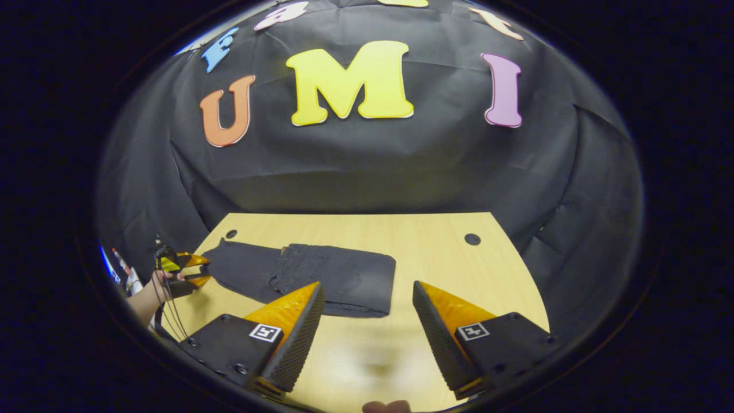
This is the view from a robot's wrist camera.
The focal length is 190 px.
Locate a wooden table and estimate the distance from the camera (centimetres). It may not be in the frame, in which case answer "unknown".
(436,258), 45 centimeters
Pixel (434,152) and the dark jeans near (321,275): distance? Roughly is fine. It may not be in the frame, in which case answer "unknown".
47 centimeters.
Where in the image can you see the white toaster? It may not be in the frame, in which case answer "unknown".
unknown
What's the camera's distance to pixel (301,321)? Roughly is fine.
8 centimeters.
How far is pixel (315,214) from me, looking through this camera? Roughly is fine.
65 centimeters.
